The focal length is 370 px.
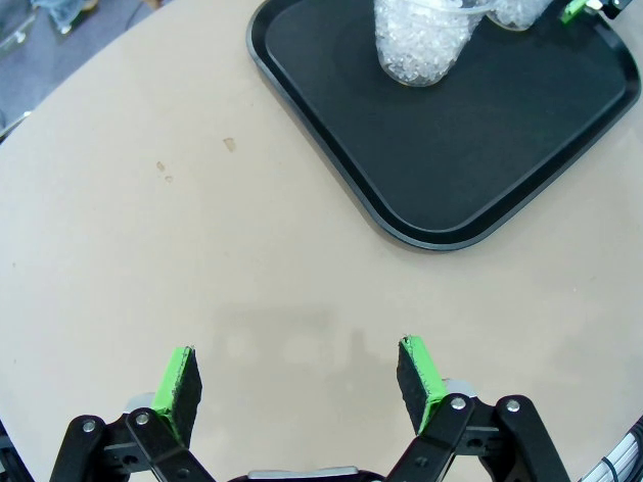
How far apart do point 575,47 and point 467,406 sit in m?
0.350

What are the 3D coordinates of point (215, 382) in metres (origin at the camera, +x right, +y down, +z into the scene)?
(-0.075, 0.100, 0.242)

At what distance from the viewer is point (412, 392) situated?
0.114 meters

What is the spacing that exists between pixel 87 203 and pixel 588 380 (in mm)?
433

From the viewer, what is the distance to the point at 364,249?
0.249 m

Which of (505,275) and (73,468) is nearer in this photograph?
(73,468)

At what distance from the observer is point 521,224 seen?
9.64 inches

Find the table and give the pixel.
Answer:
[146, 202]

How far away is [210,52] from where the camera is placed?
277 mm

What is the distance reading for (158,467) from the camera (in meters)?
0.069

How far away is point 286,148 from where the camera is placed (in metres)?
0.261

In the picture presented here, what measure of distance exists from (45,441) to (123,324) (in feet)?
0.535

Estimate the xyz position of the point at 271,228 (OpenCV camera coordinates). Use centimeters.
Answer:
(-3.5, -0.9, 25.4)

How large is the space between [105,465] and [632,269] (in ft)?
1.185

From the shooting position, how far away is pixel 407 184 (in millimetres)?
249

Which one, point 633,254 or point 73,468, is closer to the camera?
point 73,468

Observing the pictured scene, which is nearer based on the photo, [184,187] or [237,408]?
[237,408]

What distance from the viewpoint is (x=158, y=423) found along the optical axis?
0.083m
